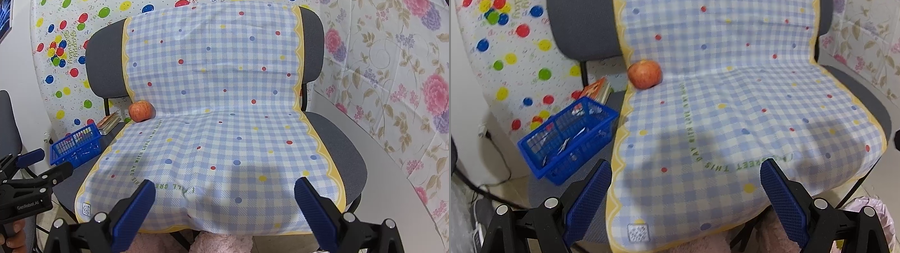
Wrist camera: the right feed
Q1. Width across the apple located at (645, 74), please.
A1. Around 8 centimetres.

